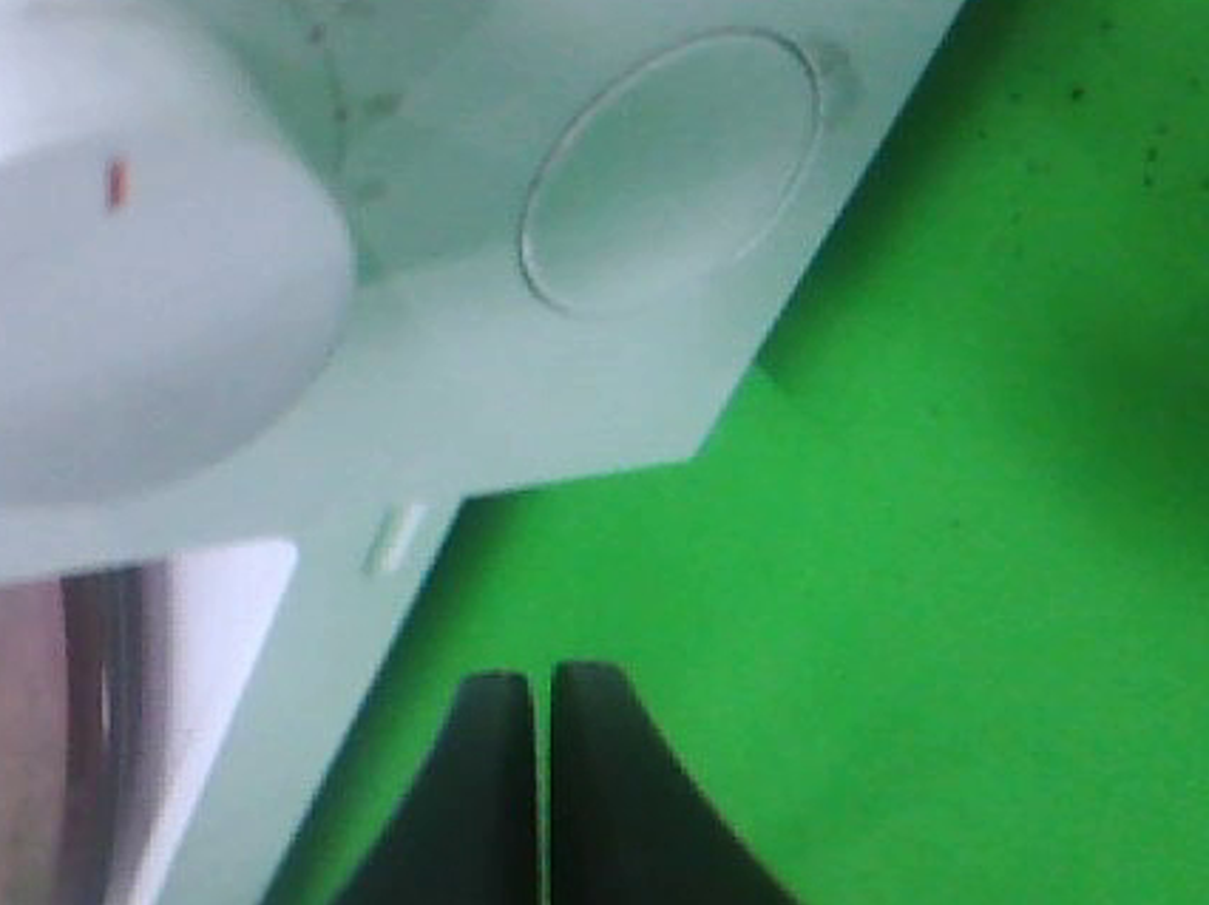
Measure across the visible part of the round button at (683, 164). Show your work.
Real size: about 3.2 cm
Endpoints: (524, 260), (813, 86)
Apparent size = sqrt((813 - 524)^2 + (260 - 86)^2) = 337 px
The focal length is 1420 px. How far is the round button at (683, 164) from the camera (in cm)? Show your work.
Depth = focal length * real size / apparent size = 1420 * 3.2 / 337 = 13.5 cm
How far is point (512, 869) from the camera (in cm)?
8.8
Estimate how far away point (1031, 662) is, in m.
0.16
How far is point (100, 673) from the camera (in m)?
0.26
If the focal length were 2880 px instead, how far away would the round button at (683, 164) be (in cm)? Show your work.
Depth = focal length * real size / apparent size = 2880 * 3.2 / 337 = 27.3 cm
